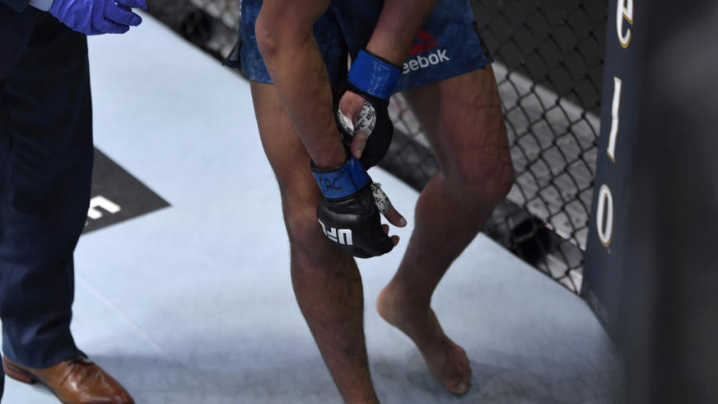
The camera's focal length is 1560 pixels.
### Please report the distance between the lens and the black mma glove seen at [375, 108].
259 centimeters.

